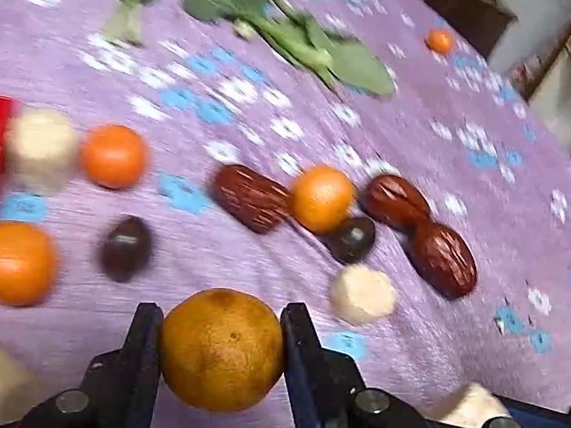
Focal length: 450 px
Counting objects from the left edge of the photo, would the small orange near (116, 153) be counted before the dark date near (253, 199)?
yes
In a copy of this image mirrored top-to-bottom, is the small orange near (116, 153) to the right or left of the dark date?
left
